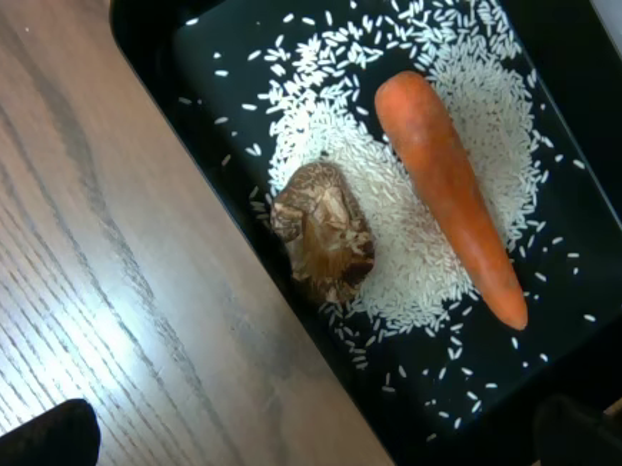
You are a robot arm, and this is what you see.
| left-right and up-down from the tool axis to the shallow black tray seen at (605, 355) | right 154 mm and down 83 mm |
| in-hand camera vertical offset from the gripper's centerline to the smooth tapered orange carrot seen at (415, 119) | up 36 mm |
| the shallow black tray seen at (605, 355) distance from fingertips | 217 mm |
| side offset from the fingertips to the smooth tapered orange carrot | right 44 mm |
